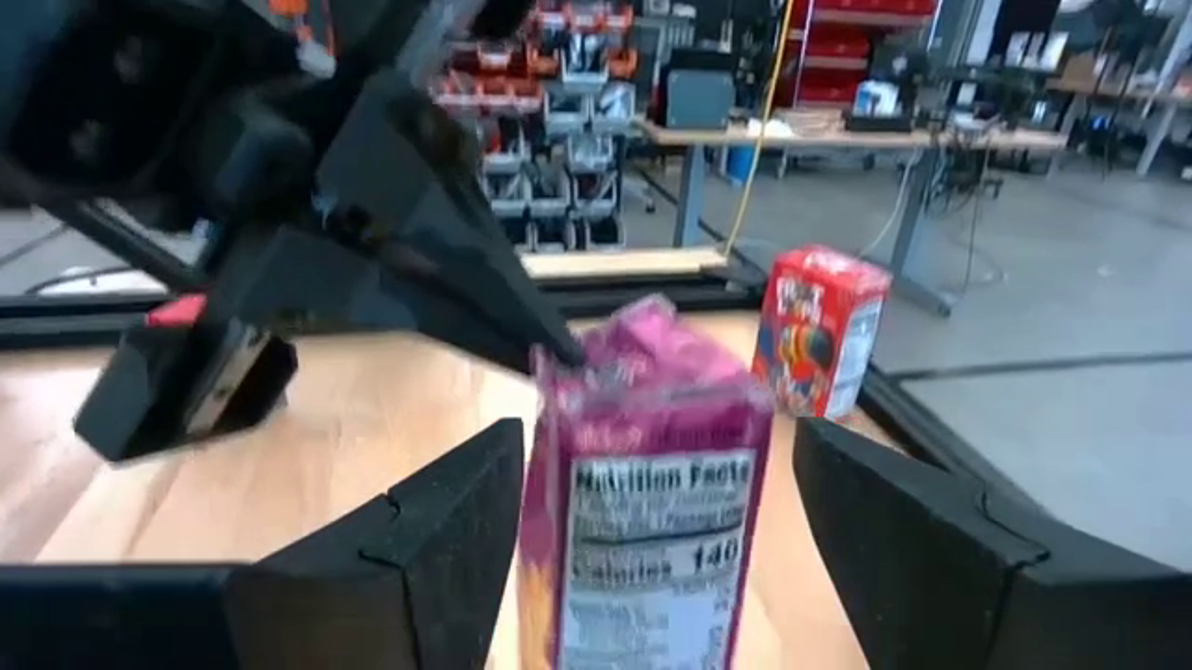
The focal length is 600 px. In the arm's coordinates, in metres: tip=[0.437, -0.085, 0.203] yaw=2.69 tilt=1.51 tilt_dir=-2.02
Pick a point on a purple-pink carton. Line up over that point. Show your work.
Purple-pink carton: at (652, 430)
Spot straight below the gripper: (656, 441)
Offset right in the image ≈ -0.001 m
Offset up in the image ≈ -0.002 m
Image right, in the arm's axes = (cos(yaw), sin(yaw)) = (cos(2.69), sin(2.69)) = (-0.900, 0.436)
Image up, in the arm's axes = (-sin(yaw), cos(yaw)) = (-0.436, -0.900)
Move = offset right × image right + offset up × image up = -0.001 × (-0.900, 0.436) + (-0.002) × (-0.436, -0.900) = (0.002, 0.001) m
New position = tip + move = (0.437, -0.085) + (0.002, 0.001) = (0.439, -0.084) m
Length of the move = √(0.002² + 0.001²) = 0.002 m
Already lined up (within 0.02 m)? 0.002 < 0.02, so yes
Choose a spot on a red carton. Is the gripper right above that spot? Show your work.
Red carton: at (826, 291)
Spot straight below the gripper: (656, 441)
Offset right in the image ≈ 0.145 m
Offset up in the image ≈ 0.296 m
Image right, in the arm's axes = (cos(yaw), sin(yaw)) = (cos(2.69), sin(2.69)) = (-0.900, 0.436)
Image up, in the arm's axes = (-sin(yaw), cos(yaw)) = (-0.436, -0.900)
Move = offset right × image right + offset up × image up = 0.145 × (-0.900, 0.436) + 0.296 × (-0.436, -0.900) = (-0.260, -0.203) m
New position = tip + move = (0.437, -0.085) + (-0.260, -0.203) = (0.177, -0.288) m
Length of the move = √((-0.260)² + (-0.203)²) = 0.330 m
Lined up (within 0.02 m)? 0.330 ≥ 0.02, so no
